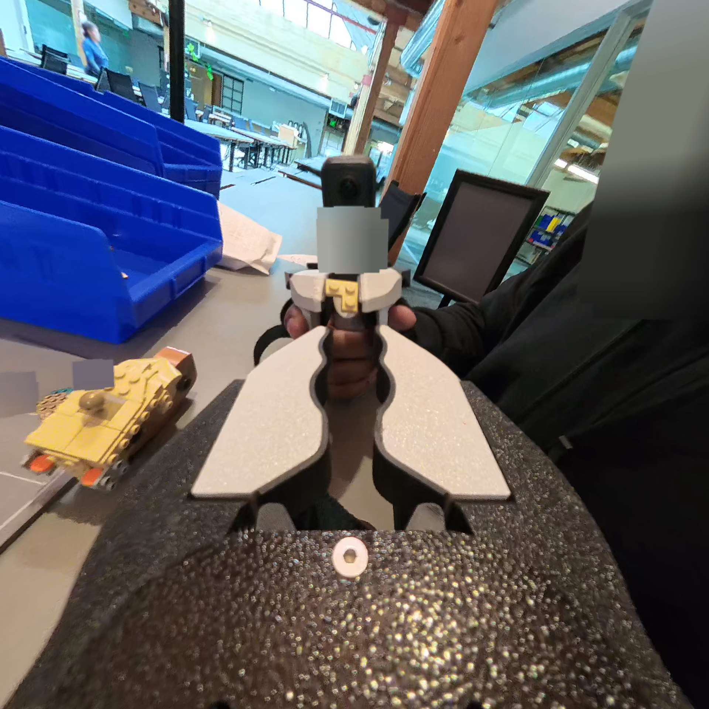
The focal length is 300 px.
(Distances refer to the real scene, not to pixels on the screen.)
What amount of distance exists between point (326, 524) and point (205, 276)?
0.37m

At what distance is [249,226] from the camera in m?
0.49

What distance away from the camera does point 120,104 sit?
2.021 ft

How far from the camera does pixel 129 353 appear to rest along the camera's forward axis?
25.6 cm

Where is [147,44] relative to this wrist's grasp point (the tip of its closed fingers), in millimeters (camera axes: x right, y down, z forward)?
(-3273, -4901, 4570)

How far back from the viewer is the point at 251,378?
3.71 inches

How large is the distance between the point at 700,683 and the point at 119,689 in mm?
235

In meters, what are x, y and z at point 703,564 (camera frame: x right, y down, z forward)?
(0.177, 0.106, 0.151)

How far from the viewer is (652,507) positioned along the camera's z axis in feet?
0.56

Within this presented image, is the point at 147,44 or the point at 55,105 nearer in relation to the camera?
the point at 55,105

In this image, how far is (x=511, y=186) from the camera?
2.358 ft

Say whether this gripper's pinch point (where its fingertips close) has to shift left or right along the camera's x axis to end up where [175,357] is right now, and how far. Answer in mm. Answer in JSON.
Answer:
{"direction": "left", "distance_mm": 123}

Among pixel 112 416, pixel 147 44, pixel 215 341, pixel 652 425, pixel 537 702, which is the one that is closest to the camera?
pixel 537 702

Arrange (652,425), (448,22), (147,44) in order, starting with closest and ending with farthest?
1. (652,425)
2. (448,22)
3. (147,44)

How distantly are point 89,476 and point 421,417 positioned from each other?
0.17 m

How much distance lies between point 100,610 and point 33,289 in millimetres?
285

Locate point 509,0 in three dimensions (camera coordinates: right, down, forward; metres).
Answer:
(1.743, -3.978, 3.346)

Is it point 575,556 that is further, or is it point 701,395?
point 701,395

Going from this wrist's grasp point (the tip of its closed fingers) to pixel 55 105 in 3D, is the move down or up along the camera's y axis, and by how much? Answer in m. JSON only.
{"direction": "up", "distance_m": 0.379}

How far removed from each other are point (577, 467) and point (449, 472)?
0.665ft

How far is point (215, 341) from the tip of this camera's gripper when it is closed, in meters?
0.22

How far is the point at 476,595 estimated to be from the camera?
45 millimetres

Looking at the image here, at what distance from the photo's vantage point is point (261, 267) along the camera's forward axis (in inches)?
18.55

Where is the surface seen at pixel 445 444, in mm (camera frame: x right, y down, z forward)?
(22, 22, 73)

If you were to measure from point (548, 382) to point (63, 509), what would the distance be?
1.105 feet

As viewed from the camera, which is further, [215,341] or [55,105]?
[55,105]

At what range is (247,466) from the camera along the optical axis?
2.66 inches
